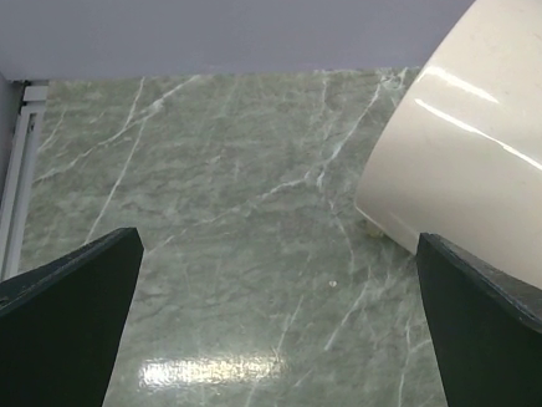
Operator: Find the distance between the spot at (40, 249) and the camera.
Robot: About 52.5 centimeters.
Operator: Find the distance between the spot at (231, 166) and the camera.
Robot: About 56.1 centimeters.
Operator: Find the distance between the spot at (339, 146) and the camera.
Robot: About 56.9 centimeters.
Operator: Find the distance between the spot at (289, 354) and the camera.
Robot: About 48.1 centimeters.
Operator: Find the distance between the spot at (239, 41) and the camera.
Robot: About 56.9 centimeters.
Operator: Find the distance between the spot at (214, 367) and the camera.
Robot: About 47.8 centimeters.
